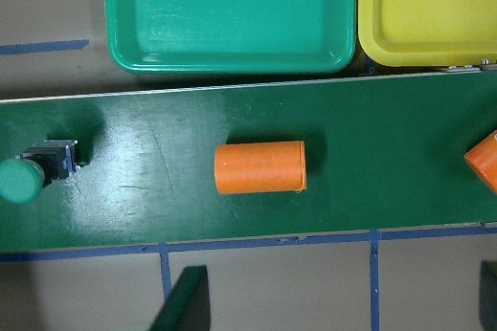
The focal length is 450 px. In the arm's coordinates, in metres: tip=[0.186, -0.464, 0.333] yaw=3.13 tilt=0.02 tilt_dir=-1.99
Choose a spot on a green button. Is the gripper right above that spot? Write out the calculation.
Green button: pixel (22, 175)
Spot straight below the gripper: (319, 146)
Offset right in the picture ≈ -0.250 m
Offset up in the picture ≈ -0.009 m
Picture right, in the arm's axes = (cos(yaw), sin(yaw)) = (cos(3.13), sin(3.13)) = (-1.000, 0.012)
Picture up, in the arm's axes = (-sin(yaw), cos(yaw)) = (-0.012, -1.000)
Move = offset right × picture right + offset up × picture up = -0.250 × (-1.000, 0.012) + (-0.009) × (-0.012, -1.000) = (0.250, 0.006) m
New position = tip + move = (0.186, -0.464) + (0.250, 0.006) = (0.436, -0.458) m
Distance to move = √(0.250² + 0.006²) = 0.250 m
Lined up (within 0.02 m)? 0.250 ≥ 0.02, so no
